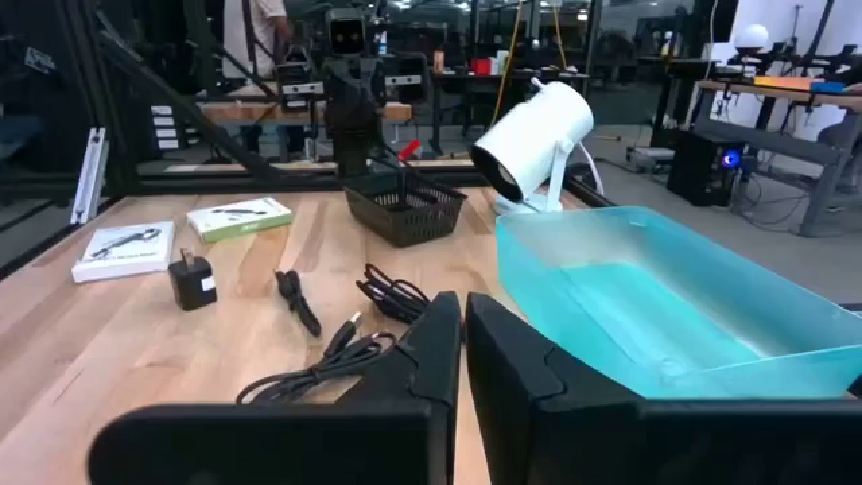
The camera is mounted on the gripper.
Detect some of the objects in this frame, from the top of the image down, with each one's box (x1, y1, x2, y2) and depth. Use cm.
white desk lamp: [470, 78, 603, 214]; 57.2 cm
black computer case: [667, 131, 746, 206]; 308.8 cm
black plastic basket: [345, 171, 467, 248]; 64.7 cm
white and green box: [187, 198, 294, 243]; 55.3 cm
teal plastic bin: [497, 207, 862, 399]; 43.8 cm
white product box: [71, 221, 174, 283]; 47.5 cm
black power adapter: [168, 249, 217, 311]; 39.6 cm
black cable: [356, 264, 431, 325]; 39.2 cm
black cable: [275, 271, 322, 337]; 42.7 cm
black cable: [236, 315, 397, 404]; 32.7 cm

